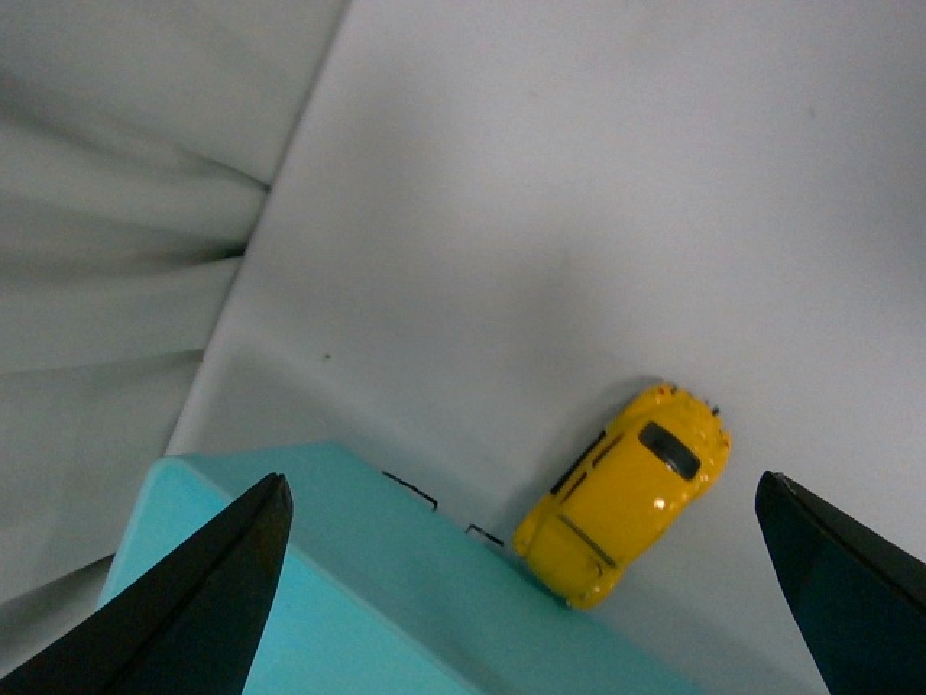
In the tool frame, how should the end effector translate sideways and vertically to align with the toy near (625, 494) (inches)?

2.2 in to the right / 3.5 in down.

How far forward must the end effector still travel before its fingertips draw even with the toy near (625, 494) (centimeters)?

9.0 cm.

